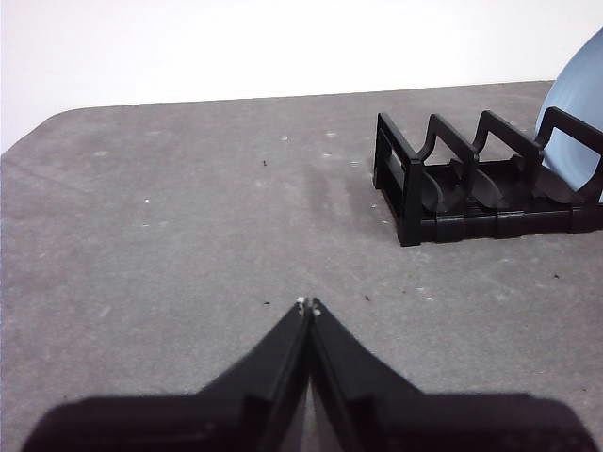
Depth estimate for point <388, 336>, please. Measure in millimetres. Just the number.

281

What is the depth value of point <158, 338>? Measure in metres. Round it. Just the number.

0.28

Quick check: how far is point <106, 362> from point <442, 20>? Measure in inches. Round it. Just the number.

29

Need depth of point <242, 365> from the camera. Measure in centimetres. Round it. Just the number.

9

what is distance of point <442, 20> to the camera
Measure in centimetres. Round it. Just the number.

73

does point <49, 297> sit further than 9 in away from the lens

yes

